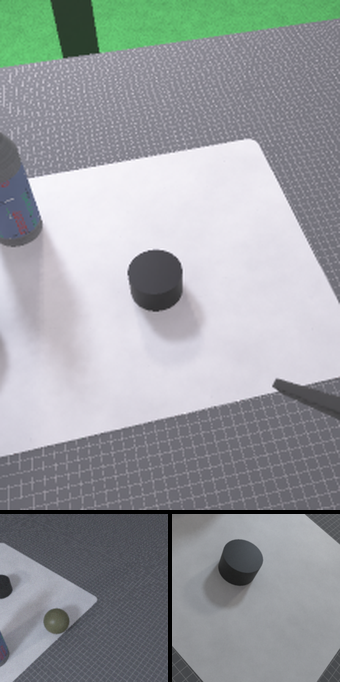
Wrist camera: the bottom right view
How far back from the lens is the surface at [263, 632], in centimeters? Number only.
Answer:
30.5
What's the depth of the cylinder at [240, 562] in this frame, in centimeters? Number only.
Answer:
30.5
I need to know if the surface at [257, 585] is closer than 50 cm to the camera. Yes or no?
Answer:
Yes.
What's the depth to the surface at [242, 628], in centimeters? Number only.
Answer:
29.7
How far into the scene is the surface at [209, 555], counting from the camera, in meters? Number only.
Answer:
0.335
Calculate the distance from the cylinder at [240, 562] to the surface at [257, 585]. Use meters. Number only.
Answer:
0.050
